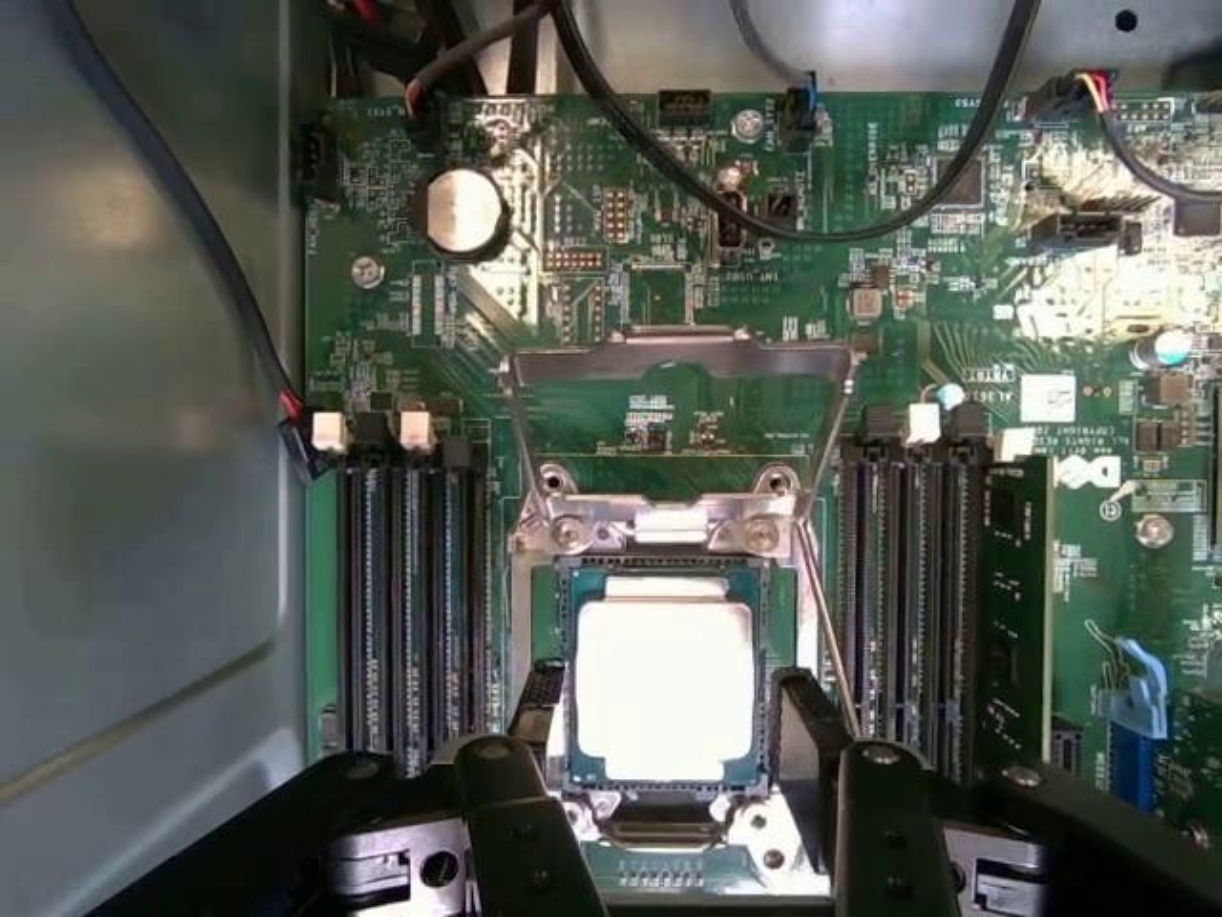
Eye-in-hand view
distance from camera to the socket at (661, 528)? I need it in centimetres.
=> 18.1cm.
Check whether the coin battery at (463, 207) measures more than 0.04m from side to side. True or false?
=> False.
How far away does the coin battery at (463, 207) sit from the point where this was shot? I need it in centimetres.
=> 18.2cm.
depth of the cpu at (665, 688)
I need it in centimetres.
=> 18.0cm.
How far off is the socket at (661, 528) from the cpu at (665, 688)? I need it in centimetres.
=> 3.9cm.
